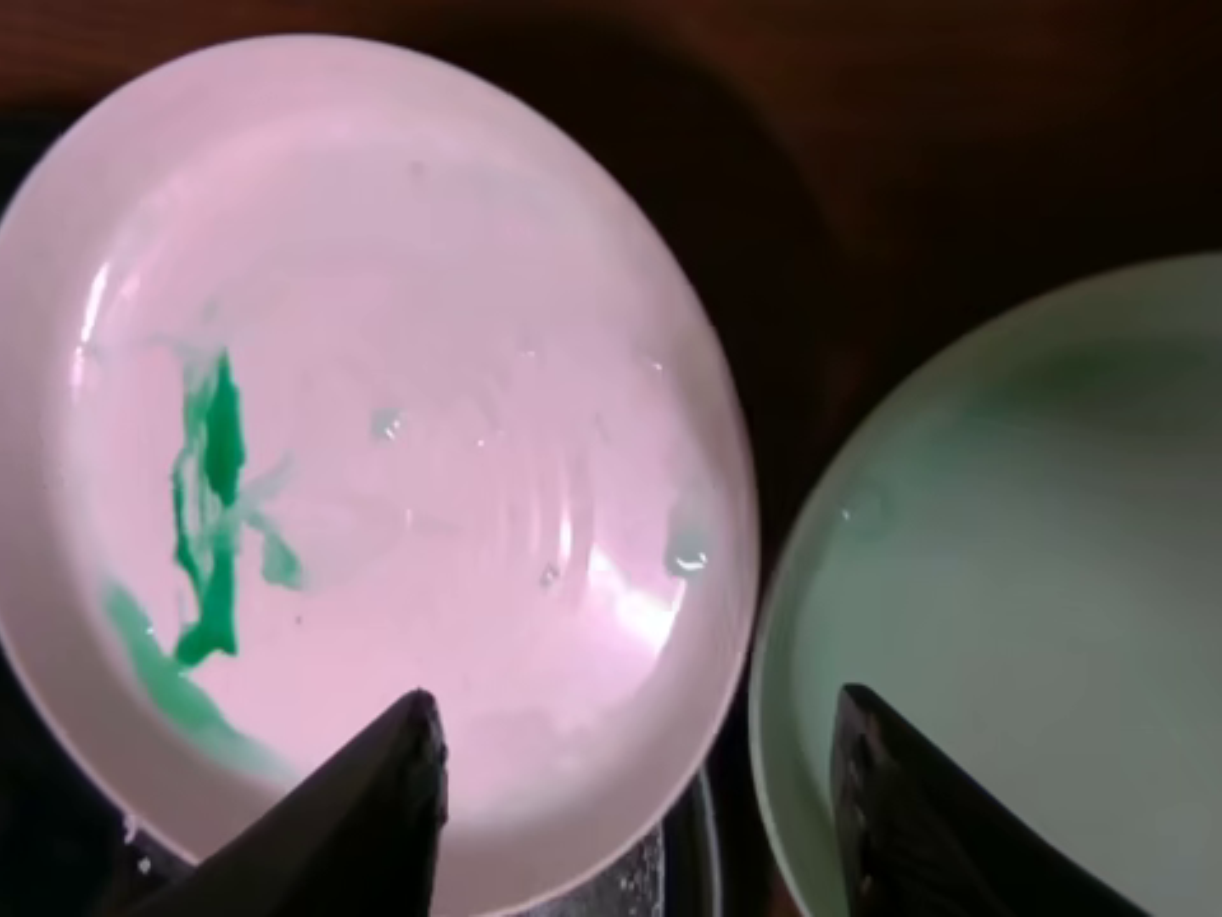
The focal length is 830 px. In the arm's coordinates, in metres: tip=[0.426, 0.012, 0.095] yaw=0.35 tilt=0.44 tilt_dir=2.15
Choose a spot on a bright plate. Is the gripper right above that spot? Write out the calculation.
Bright plate: at (339, 352)
Spot straight below the gripper: (667, 616)
Gap right in the picture ≈ -0.077 m
Gap up in the picture ≈ 0.059 m
Picture right, in the arm's axes = (cos(yaw), sin(yaw)) = (cos(0.35), sin(0.35)) = (0.939, 0.343)
Picture up, in the arm's axes = (-sin(yaw), cos(yaw)) = (-0.343, 0.939)
Move = gap right × picture right + gap up × picture up = -0.077 × (0.939, 0.343) + 0.059 × (-0.343, 0.939) = (-0.093, 0.029) m
Goal = tip + move = (0.426, 0.012) + (-0.093, 0.029) = (0.333, 0.041) m
Distance to move = √((-0.093)² + 0.029²) = 0.097 m
Lined up (within 0.02 m)? 0.097 ≥ 0.02, so no
